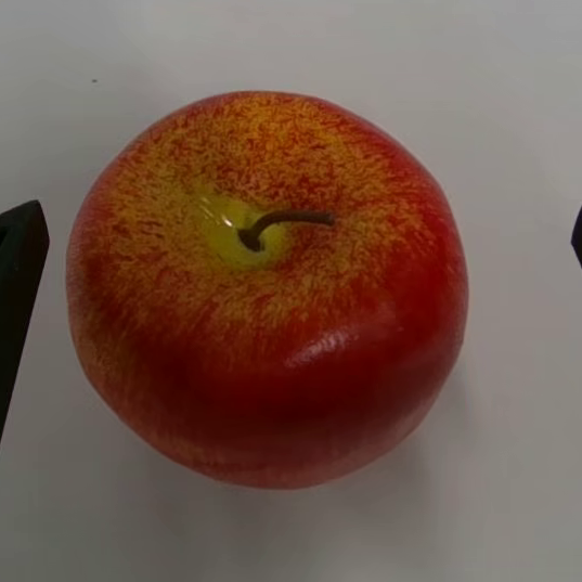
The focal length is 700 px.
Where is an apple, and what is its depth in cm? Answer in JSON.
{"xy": [268, 288], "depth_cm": 12.0}
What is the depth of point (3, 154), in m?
0.23
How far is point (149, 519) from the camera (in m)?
0.17
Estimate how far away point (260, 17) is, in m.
0.25
